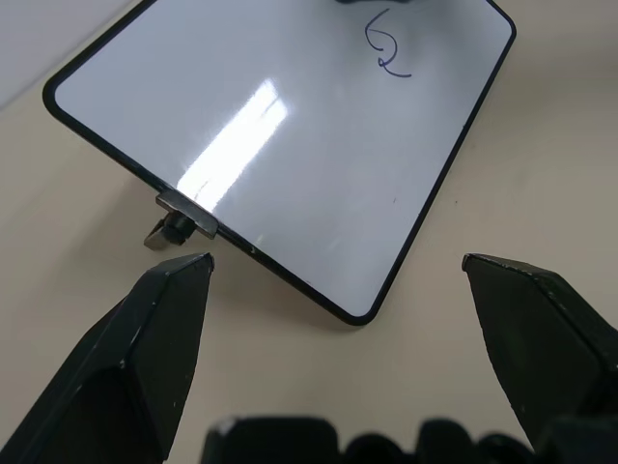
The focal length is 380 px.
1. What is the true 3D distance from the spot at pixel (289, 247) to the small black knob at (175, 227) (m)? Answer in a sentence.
Measured point to point, the spot at pixel (289, 247) and the small black knob at (175, 227) are 0.058 metres apart.
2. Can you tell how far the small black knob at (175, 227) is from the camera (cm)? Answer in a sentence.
The z-distance from the camera to the small black knob at (175, 227) is 17.7 centimetres.
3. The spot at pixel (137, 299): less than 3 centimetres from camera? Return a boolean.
False
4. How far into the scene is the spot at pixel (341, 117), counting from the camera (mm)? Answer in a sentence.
The spot at pixel (341, 117) is at a depth of 228 millimetres.
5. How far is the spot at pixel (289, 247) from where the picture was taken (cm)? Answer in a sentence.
Seen from the camera, the spot at pixel (289, 247) lies at a depth of 20.1 centimetres.
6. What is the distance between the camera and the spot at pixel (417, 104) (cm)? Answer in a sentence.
The spot at pixel (417, 104) appears at a camera distance of 25.0 centimetres.
